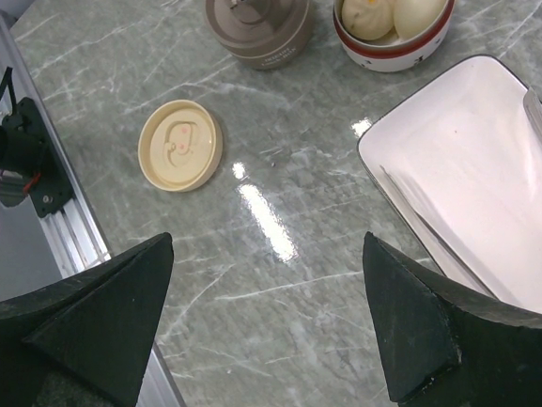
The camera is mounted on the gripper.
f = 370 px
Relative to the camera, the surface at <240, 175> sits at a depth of 18 inches.
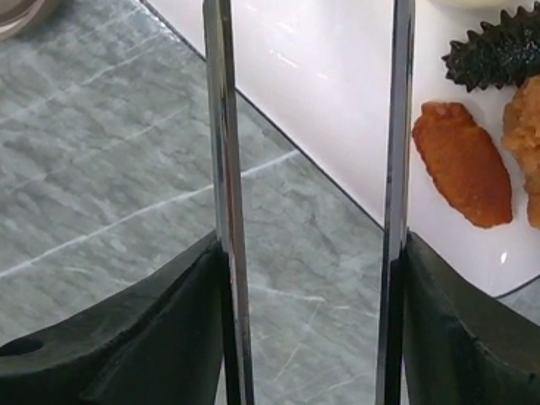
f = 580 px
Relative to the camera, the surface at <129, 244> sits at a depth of 13 inches.
